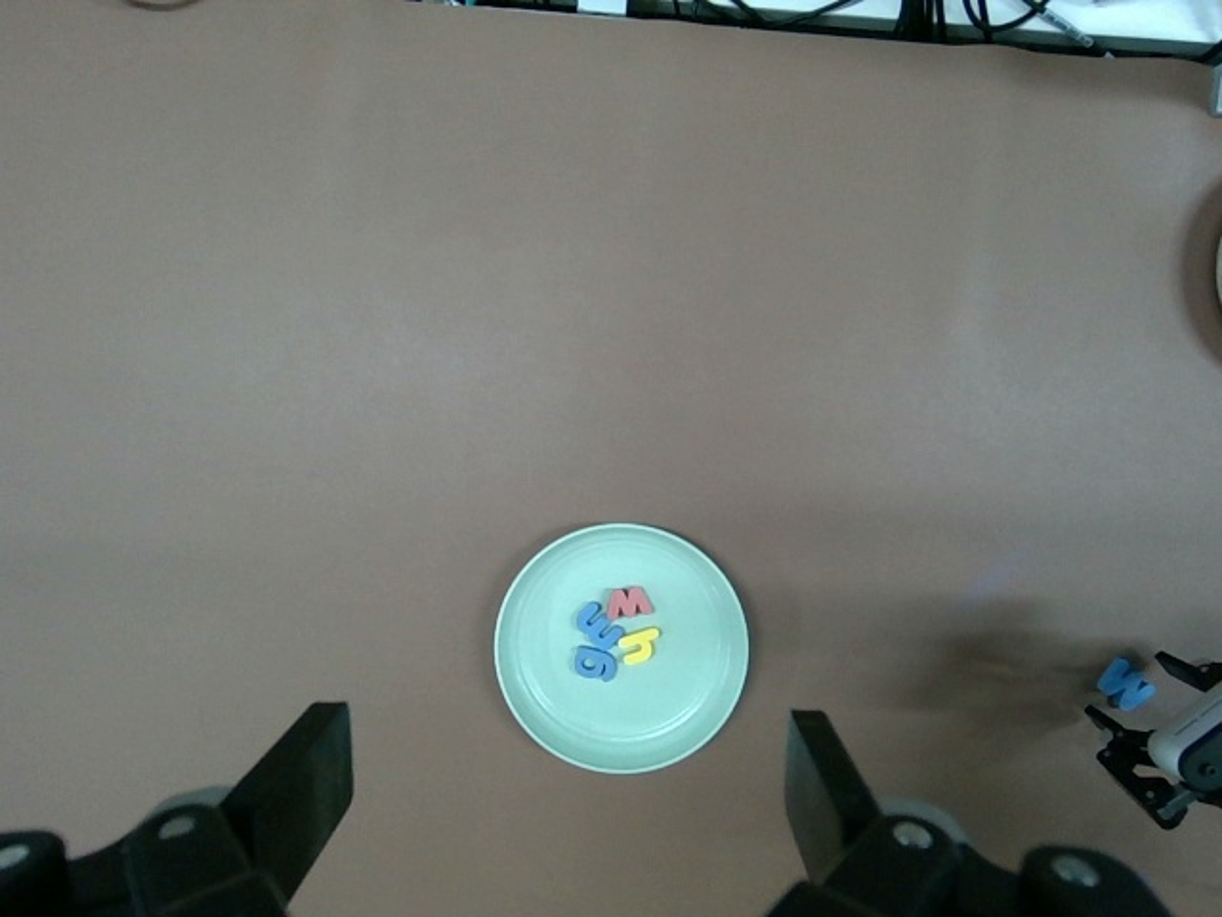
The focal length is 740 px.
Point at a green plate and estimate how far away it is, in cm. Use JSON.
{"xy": [659, 715], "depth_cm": 60.0}
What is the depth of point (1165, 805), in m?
0.45
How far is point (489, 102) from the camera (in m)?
0.59
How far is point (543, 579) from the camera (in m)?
0.59
